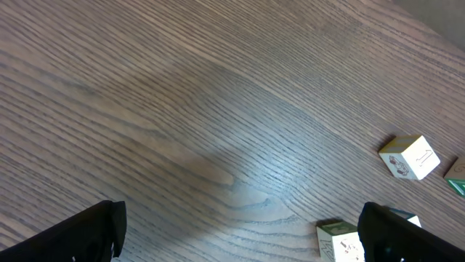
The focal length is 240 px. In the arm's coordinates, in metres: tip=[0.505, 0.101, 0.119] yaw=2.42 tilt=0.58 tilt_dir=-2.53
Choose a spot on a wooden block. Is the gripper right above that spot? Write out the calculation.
Wooden block: pixel (454, 177)
Spot straight below the gripper: (212, 183)
Error right in the image: about 0.246 m
Error up in the image: about 0.003 m
Image right, in the arm's axes = (cos(yaw), sin(yaw)) = (cos(2.42), sin(2.42)) = (-0.751, 0.661)
Image up, in the arm's axes = (-sin(yaw), cos(yaw)) = (-0.661, -0.751)
Move = error right * image right + error up * image up = 0.246 * (-0.751, 0.661) + 0.003 * (-0.661, -0.751) = (-0.187, 0.160) m
Goal = tip + move = (0.505, 0.101) + (-0.187, 0.160) = (0.318, 0.261) m
Distance to move = sqrt((-0.187)^2 + 0.160^2) = 0.246 m
Lined up (within 0.02 m)? 0.246 >= 0.02, so no
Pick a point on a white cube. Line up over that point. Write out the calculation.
White cube: pixel (409, 156)
Spot straight below the gripper: (212, 183)
Error right in the image: about 0.176 m
Error up in the image: about 0.024 m
Image right, in the arm's axes = (cos(yaw), sin(yaw)) = (cos(2.42), sin(2.42)) = (-0.751, 0.661)
Image up, in the arm's axes = (-sin(yaw), cos(yaw)) = (-0.661, -0.751)
Move = error right * image right + error up * image up = 0.176 * (-0.751, 0.661) + 0.024 * (-0.661, -0.751) = (-0.148, 0.098) m
Goal = tip + move = (0.505, 0.101) + (-0.148, 0.098) = (0.357, 0.199) m
Distance to move = sqrt((-0.148)^2 + 0.098^2) = 0.178 m
Lined up to begin with (within 0.02 m)? 0.178 >= 0.02, so no
